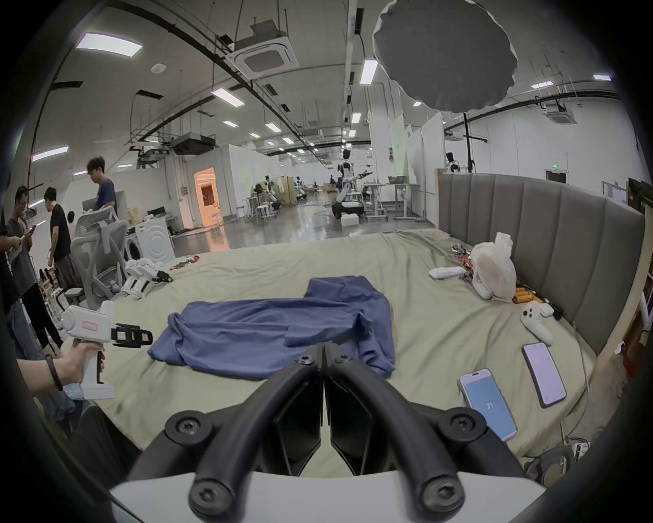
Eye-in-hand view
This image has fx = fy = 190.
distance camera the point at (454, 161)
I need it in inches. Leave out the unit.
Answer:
150.5
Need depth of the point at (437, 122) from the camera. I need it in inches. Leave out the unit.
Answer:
77.1
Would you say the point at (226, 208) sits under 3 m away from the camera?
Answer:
No.
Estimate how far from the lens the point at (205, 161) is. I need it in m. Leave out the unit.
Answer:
5.861
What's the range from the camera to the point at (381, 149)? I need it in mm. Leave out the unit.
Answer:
5028
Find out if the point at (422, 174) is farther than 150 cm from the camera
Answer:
Yes.
